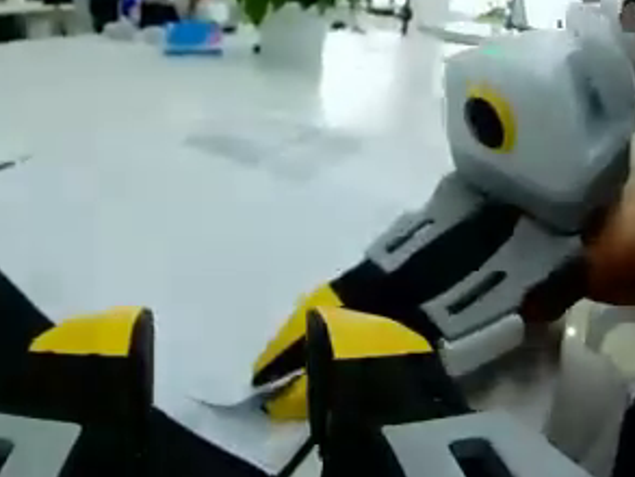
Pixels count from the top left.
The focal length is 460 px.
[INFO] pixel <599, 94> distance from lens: 5.5 inches
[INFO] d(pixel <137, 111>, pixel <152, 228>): 10.9 inches
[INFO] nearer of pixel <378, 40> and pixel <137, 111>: pixel <137, 111>
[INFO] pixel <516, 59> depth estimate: 5.7 inches
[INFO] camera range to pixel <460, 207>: 8.0 inches
